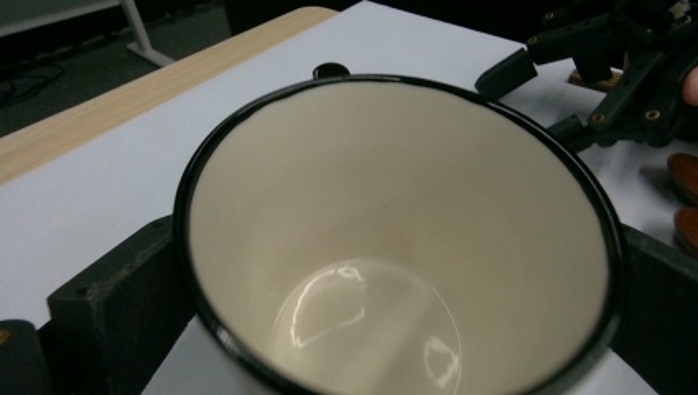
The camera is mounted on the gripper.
<question>How far does pixel (550, 60) lie from the point of view of this shot in centimetres?</question>
<answer>It's roughly 24.6 centimeters from the lens.</answer>
<question>What's the camera depth reading for pixel (35, 308) in centimetres?</question>
<answer>Somewhere near 15.4 centimeters.</answer>
<question>Is pixel (35, 22) nearer than 300 centimeters to the camera or not?</question>
<answer>Yep.</answer>
<question>How far is pixel (580, 15) located from pixel (130, 73) in centimetres?</question>
<answer>181.9 centimeters or so.</answer>
<question>From the camera's point of view, is pixel (137, 84) more than 70 centimeters away?</question>
<answer>Nope.</answer>
